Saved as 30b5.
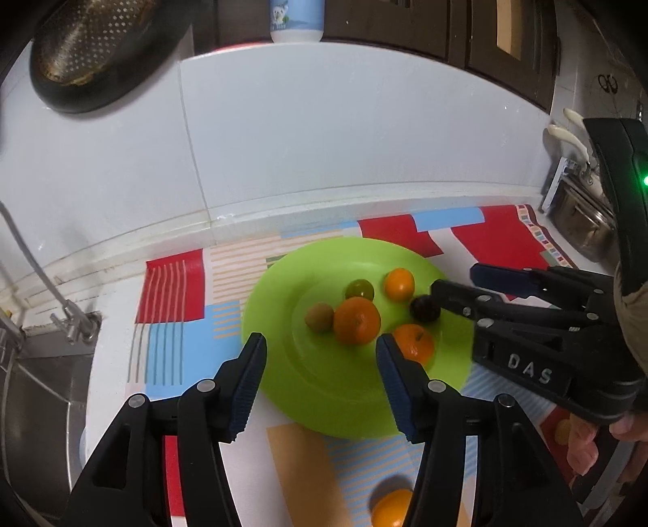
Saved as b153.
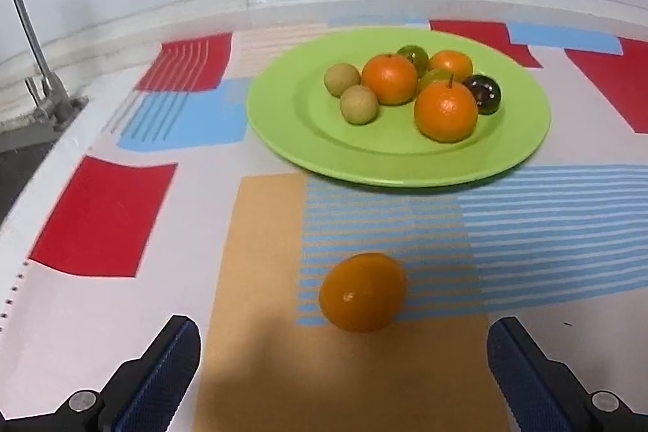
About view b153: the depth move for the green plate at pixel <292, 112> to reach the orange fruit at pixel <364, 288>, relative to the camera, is closer
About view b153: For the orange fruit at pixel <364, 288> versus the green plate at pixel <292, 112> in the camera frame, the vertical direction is down.
